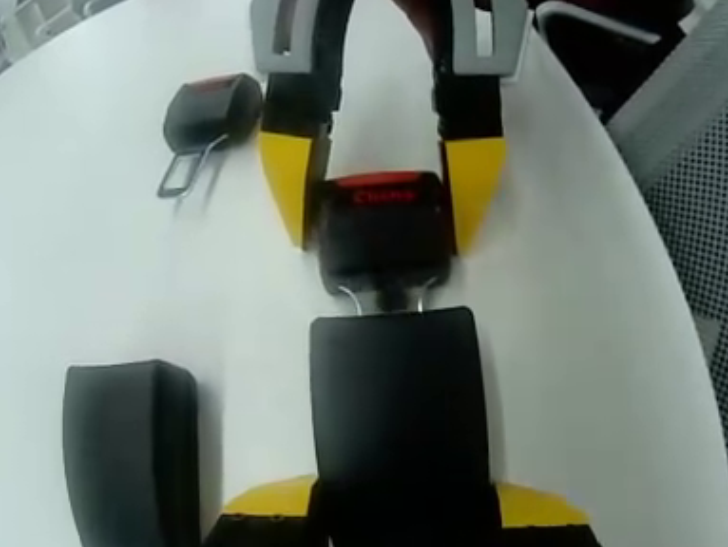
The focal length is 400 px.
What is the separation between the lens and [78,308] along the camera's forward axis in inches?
6.66

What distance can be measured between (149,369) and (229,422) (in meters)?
0.04

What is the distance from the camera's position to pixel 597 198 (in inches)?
6.83

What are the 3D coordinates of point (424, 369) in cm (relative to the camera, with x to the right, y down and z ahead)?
(1.7, 2.7, 11.0)

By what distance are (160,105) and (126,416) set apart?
0.750ft

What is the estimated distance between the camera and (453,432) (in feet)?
0.33

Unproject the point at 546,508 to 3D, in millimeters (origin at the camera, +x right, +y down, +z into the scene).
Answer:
(45, 59, 81)

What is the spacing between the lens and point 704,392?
12.1 centimetres

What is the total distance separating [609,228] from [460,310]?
105 mm

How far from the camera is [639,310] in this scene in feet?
0.47

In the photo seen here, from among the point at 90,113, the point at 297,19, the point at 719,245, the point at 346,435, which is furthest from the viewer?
the point at 90,113

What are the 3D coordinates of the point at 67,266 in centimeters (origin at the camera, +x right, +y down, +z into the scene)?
(-16.9, -0.6, 18.4)

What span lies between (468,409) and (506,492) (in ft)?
0.09

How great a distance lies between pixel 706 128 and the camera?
0.484 feet

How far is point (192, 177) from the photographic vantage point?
0.20m

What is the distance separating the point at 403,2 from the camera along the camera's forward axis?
0.15 meters

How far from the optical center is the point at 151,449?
0.11m

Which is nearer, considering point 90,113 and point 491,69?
point 491,69

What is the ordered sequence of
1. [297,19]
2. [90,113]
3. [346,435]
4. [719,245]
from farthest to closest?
1. [90,113]
2. [719,245]
3. [297,19]
4. [346,435]

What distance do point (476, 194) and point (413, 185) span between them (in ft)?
0.08

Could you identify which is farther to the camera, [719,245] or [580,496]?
[719,245]

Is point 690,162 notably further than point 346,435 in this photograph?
Yes

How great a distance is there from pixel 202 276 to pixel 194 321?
22 mm
